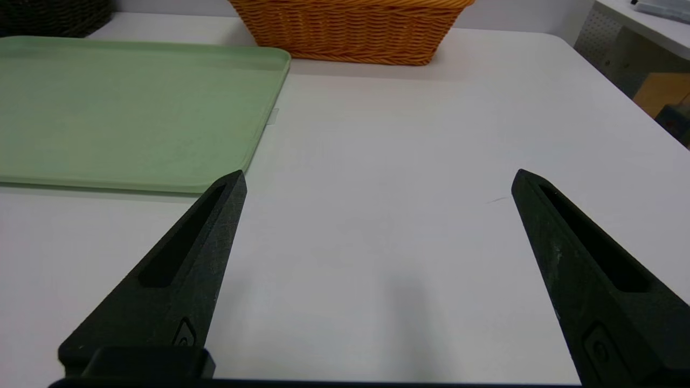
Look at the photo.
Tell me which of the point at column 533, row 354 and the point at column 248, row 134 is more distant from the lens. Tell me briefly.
The point at column 248, row 134 sits farther back.
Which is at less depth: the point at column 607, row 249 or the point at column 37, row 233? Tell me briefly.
The point at column 607, row 249, it seems.
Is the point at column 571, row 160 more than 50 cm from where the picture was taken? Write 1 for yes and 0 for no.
0
